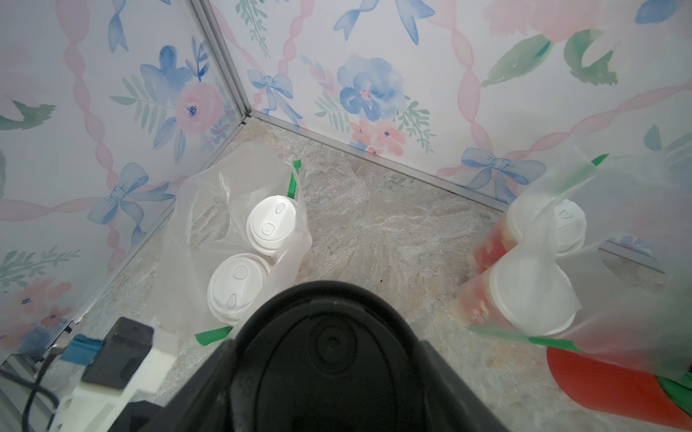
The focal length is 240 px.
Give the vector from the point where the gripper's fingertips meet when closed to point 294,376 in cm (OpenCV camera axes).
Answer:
(-1.3, -0.1, -1.5)

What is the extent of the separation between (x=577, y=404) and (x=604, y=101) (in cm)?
42.5

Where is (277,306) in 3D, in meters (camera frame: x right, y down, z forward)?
(-0.020, 0.031, 0.090)

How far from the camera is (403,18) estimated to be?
388mm

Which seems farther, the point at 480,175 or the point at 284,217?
the point at 480,175

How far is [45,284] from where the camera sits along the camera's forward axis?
0.476m

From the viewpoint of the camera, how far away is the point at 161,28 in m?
0.503

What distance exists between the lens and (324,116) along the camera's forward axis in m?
0.632

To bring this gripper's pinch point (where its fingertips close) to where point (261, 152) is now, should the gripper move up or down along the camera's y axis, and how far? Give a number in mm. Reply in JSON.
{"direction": "up", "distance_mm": 130}

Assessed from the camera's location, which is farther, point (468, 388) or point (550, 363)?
point (550, 363)

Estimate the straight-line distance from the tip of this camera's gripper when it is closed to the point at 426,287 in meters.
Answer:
0.428

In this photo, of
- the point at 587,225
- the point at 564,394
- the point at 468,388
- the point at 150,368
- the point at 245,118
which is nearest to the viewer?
the point at 468,388

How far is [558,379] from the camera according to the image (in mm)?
386

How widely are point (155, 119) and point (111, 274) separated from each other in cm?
34.5

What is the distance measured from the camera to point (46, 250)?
45.7cm

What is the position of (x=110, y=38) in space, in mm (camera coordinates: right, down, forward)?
(-398, -301, 437)

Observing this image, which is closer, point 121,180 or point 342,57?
point 342,57

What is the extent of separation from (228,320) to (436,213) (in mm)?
451

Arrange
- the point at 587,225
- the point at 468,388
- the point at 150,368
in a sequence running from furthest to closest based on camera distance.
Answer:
the point at 587,225, the point at 150,368, the point at 468,388

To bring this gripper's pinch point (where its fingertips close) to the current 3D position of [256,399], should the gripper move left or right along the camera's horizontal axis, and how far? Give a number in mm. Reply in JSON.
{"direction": "left", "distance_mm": 25}

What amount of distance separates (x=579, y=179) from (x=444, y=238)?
0.881ft

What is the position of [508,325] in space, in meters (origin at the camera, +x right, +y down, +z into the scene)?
(0.215, 0.123, 0.292)

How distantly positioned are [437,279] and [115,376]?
475 mm

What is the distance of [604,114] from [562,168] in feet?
0.585

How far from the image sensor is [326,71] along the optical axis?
1.737ft

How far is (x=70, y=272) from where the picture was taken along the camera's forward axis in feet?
1.657

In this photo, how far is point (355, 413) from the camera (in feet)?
0.248
